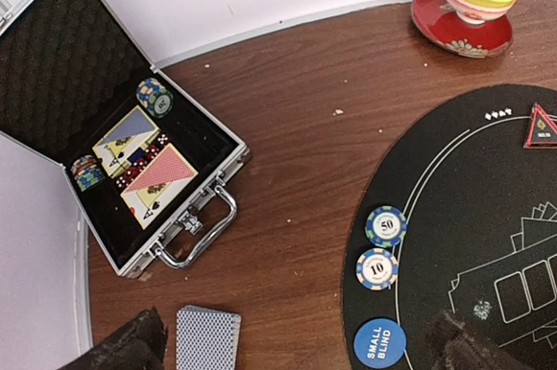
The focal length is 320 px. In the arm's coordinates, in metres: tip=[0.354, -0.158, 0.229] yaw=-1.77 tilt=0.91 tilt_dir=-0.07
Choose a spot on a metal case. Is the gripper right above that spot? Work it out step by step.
Metal case: at (125, 266)
Spot straight below the gripper: (332, 324)
Gap right in the picture ~ -0.218 m
Gap up in the picture ~ 0.048 m
Picture right, in the arm's axes = (cos(yaw), sin(yaw)) = (cos(-1.77), sin(-1.77)) = (-0.198, -0.980)
Picture up, in the arm's axes = (-sin(yaw), cos(yaw)) = (0.980, -0.198)
Move = gap right * picture right + gap up * picture up = -0.218 * (-0.198, -0.980) + 0.048 * (0.980, -0.198) = (0.090, 0.204) m
Goal = tip + move = (0.354, -0.158) + (0.090, 0.204) = (0.444, 0.046) m
Length of the move = sqrt(0.090**2 + 0.204**2) = 0.223 m
Lined up (within 0.02 m)? 0.223 >= 0.02, so no
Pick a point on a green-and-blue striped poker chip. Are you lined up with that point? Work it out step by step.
Green-and-blue striped poker chip: at (385, 224)
Spot straight below the gripper: (332, 324)
Gap right in the picture ~ 0.056 m
Gap up in the picture ~ 0.094 m
Picture right, in the arm's axes = (cos(yaw), sin(yaw)) = (cos(-1.77), sin(-1.77)) = (-0.198, -0.980)
Picture up, in the arm's axes = (-sin(yaw), cos(yaw)) = (0.980, -0.198)
Move = gap right * picture right + gap up * picture up = 0.056 * (-0.198, -0.980) + 0.094 * (0.980, -0.198) = (0.081, -0.073) m
Goal = tip + move = (0.354, -0.158) + (0.081, -0.073) = (0.435, -0.231) m
Length of the move = sqrt(0.081**2 + (-0.073)**2) = 0.109 m
Lined up (within 0.02 m)? 0.109 >= 0.02, so no
